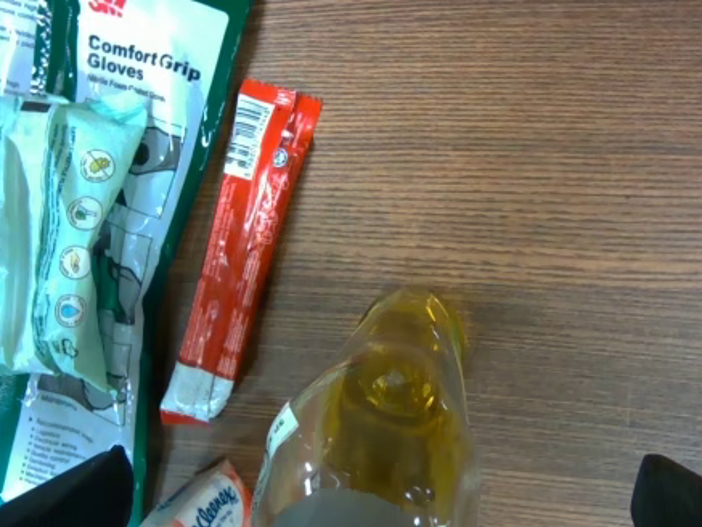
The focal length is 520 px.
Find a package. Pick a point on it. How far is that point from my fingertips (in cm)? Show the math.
Where the fingertips would meet: pixel (381, 479), depth ≈ 9.5 cm
Package: pixel (278, 113), depth ≈ 21.0 cm
Ahead = object depth − fingertip depth = 21.0 − 9.5 = 11.5 cm
Right of the fingertips ≈ -4.1 cm
Down from the fingertips ≈ -10.5 cm
Distance = √(ahead² + right² + down²) = √(11.5² + (-4.1)² + (-10.5)²) = 16.1 cm
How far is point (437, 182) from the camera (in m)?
0.212
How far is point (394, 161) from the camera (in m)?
0.213
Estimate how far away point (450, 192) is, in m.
0.212
